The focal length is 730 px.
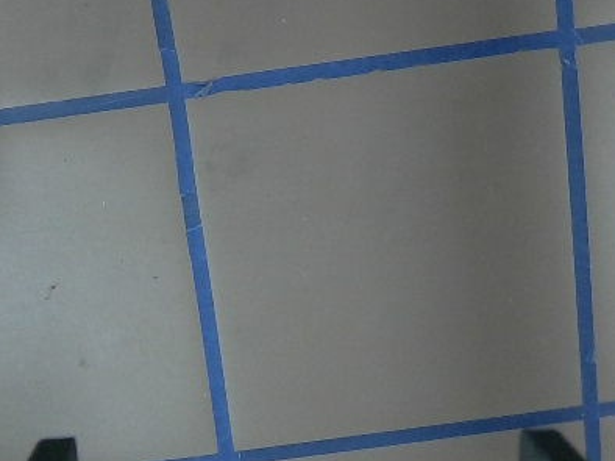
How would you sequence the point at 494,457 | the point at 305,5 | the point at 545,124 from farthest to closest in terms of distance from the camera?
the point at 494,457, the point at 545,124, the point at 305,5

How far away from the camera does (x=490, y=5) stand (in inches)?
17.31

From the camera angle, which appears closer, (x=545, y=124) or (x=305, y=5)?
(x=305, y=5)

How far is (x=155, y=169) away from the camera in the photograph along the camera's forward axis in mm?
440

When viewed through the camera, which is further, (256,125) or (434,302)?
(434,302)

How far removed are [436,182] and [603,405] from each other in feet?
0.613

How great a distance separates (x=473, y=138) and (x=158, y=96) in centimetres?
19.5

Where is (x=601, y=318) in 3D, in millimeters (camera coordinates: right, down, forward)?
(187, 55, 487)

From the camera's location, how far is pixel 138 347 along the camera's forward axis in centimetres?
46.2

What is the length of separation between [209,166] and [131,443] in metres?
0.189

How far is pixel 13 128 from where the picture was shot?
427mm

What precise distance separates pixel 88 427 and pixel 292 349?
0.143 metres

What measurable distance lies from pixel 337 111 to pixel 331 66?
28 mm

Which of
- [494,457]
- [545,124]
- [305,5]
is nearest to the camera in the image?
[305,5]

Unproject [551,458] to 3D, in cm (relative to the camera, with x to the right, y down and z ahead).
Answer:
(4.4, 4.1, 13.8)

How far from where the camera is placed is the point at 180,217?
44.8 cm

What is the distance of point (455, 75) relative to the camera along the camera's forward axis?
446 mm

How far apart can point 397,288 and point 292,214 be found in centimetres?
8.2

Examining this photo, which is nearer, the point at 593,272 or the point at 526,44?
the point at 526,44

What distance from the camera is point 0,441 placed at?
466mm

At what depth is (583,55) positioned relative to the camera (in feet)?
1.480

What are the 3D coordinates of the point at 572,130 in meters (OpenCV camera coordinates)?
(0.162, -0.062, 0.460)

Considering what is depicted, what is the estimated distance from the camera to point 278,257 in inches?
18.06
